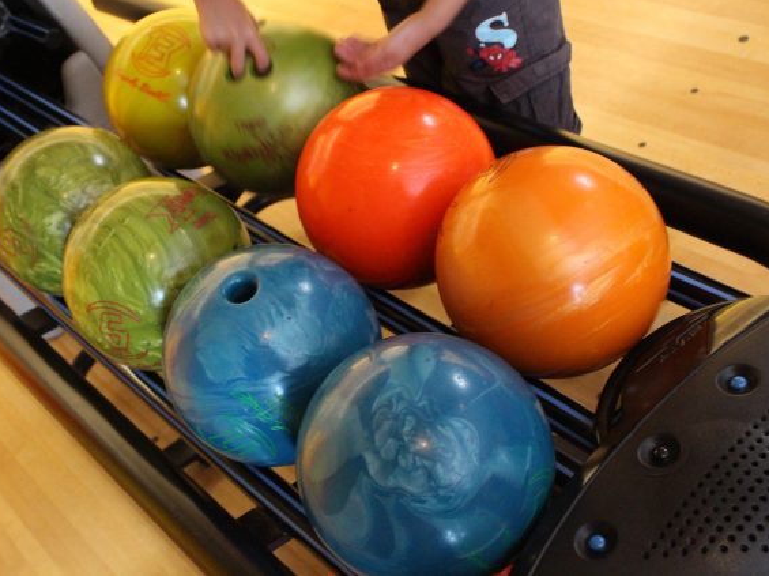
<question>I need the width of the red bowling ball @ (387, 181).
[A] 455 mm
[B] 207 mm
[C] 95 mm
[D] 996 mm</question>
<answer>B</answer>
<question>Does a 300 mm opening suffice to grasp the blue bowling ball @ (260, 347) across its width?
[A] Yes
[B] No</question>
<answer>A</answer>
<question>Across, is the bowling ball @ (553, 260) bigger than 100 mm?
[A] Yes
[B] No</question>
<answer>A</answer>
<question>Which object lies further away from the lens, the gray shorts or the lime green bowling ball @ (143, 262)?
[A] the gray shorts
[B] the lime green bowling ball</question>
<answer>A</answer>
